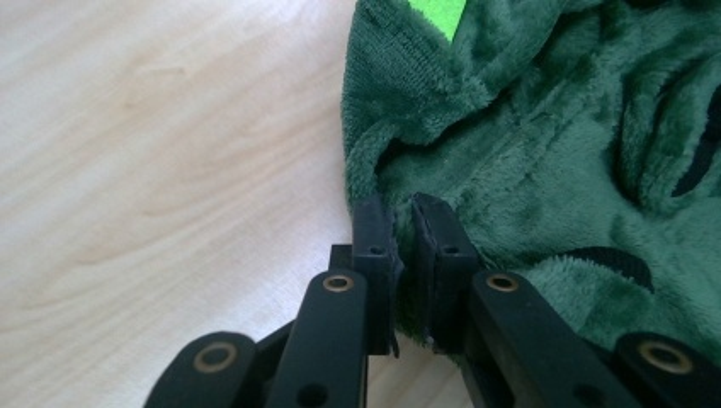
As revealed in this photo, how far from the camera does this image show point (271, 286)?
5.72 inches

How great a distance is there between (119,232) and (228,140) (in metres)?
0.059

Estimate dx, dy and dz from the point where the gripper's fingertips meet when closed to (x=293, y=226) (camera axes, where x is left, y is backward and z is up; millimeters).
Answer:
(38, -41, -2)

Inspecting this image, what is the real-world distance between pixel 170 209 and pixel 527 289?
141 mm

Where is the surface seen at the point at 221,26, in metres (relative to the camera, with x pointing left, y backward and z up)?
(0.072, -0.191, 0.093)

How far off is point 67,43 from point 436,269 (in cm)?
21.7

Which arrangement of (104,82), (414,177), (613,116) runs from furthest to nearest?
(104,82) > (613,116) > (414,177)

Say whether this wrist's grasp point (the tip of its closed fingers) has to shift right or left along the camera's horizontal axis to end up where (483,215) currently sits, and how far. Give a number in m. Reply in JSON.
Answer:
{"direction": "right", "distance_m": 0.025}

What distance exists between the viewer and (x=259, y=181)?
0.161 meters

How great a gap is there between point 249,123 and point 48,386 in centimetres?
12.5

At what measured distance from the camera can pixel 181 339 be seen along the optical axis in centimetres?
13.7

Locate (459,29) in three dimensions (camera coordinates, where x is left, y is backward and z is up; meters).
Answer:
(-0.030, -0.110, 0.052)

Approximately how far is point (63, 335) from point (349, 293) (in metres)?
0.132

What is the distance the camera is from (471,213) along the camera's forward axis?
10.0cm

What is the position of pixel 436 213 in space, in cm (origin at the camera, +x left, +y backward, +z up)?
(-1.8, -8.9, -0.2)

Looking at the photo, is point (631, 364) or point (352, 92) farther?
point (352, 92)

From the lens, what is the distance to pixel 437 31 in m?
0.107

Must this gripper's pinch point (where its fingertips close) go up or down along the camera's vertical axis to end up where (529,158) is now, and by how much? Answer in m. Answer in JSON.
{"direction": "up", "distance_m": 0.021}

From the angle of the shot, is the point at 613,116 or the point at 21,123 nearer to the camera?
the point at 613,116

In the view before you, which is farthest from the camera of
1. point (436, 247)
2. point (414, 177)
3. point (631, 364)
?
point (414, 177)

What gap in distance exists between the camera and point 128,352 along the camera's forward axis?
0.443 ft

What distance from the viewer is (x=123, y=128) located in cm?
16.8

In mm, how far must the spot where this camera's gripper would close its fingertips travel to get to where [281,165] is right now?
72

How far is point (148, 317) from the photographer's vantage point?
140mm

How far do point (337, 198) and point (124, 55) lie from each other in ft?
0.431

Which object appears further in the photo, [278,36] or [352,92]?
[278,36]

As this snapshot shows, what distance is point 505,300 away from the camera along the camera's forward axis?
6.6 cm
